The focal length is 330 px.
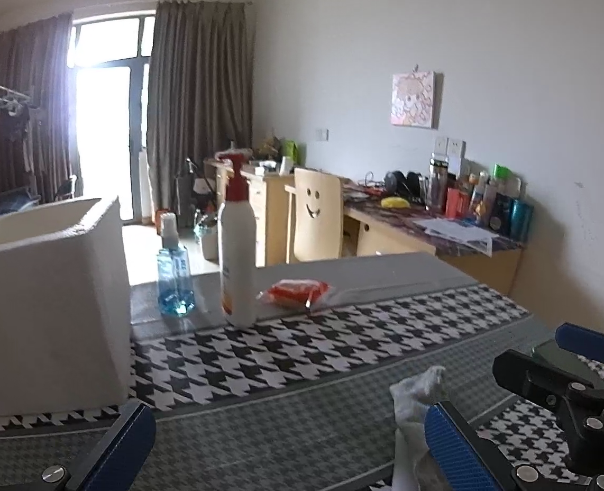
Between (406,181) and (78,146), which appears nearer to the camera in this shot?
(406,181)

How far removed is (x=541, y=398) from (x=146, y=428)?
0.480 feet

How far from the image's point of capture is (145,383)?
25.3cm

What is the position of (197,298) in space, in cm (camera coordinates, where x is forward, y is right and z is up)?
(41.6, -14.1, -6.8)

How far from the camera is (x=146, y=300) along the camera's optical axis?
0.401 metres

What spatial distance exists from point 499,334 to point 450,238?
0.470 m

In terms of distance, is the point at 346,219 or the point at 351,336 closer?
the point at 351,336

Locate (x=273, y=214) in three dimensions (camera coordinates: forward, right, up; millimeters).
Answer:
(1799, -154, 176)

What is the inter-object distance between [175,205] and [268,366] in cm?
320.8

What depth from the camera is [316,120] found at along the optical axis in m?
2.230

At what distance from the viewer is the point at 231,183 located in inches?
12.76

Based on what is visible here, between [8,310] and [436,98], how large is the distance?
61.45 inches

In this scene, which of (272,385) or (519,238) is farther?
(519,238)

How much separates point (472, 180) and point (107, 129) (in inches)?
134.09

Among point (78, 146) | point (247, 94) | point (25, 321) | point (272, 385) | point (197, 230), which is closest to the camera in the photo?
point (25, 321)

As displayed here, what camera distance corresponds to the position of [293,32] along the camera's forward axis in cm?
235.9

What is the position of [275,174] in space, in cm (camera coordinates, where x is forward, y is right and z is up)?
(178.5, -14.4, 40.0)

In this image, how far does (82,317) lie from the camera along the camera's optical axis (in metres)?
0.186

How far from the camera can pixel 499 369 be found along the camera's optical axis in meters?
0.119

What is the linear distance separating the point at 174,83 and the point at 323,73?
1.779 m

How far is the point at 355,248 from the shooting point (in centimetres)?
113.8

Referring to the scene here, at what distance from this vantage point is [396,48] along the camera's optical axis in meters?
1.432

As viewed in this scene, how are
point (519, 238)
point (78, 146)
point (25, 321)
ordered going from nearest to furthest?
1. point (25, 321)
2. point (519, 238)
3. point (78, 146)
